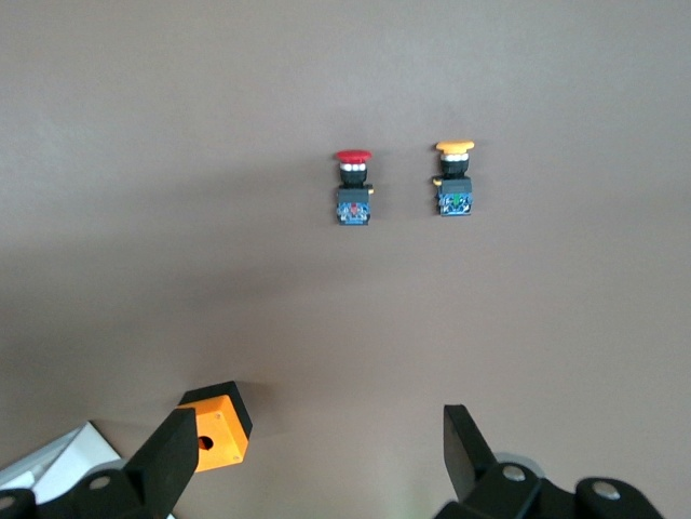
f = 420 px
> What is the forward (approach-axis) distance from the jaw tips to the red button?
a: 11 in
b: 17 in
a: 11 in
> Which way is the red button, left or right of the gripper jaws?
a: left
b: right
b: right
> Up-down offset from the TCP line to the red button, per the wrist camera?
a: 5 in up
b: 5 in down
a: 5 in up
